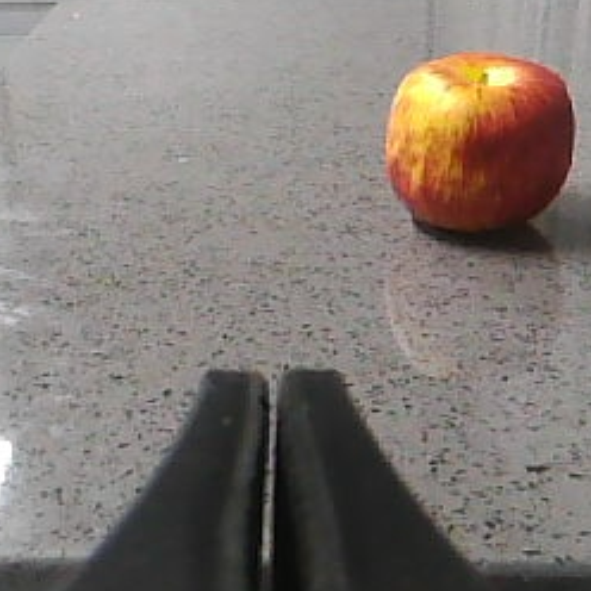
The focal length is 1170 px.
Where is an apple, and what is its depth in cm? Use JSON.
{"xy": [480, 122], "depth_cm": 42.8}
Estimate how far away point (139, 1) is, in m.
0.856
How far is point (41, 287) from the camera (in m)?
0.430
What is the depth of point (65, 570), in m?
0.290
